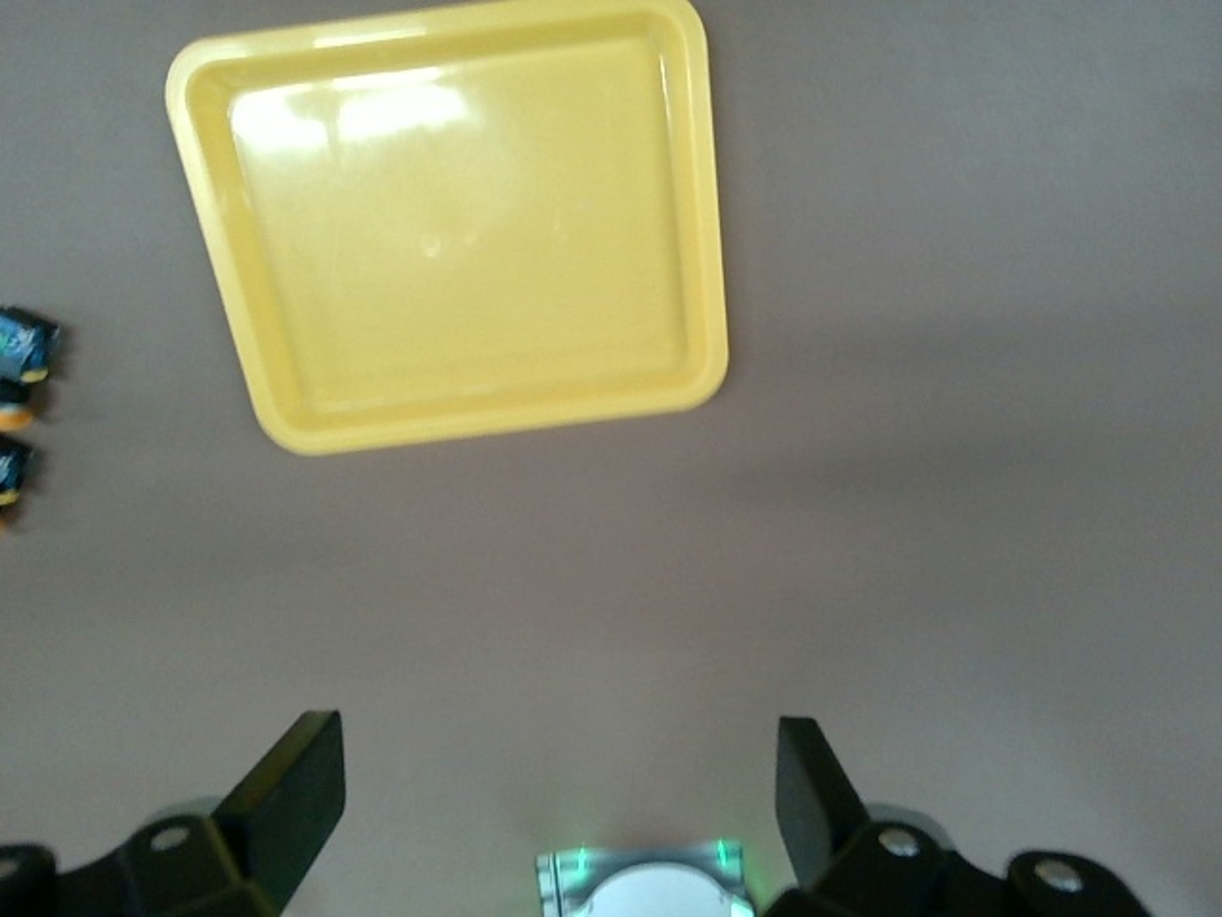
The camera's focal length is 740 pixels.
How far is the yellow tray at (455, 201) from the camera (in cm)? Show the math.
Physical size ~ 33.7 cm
Edges: (208, 251), (714, 189)
Size in pixels = sqrt((714 - 208)**2 + (251 - 189)**2) = 510 px
Depth = focal length * physical size / size in pixels = 740 * 33.7 / 510 = 48.9 cm
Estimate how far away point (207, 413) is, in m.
0.55
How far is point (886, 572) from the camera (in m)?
0.60
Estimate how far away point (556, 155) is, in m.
0.49
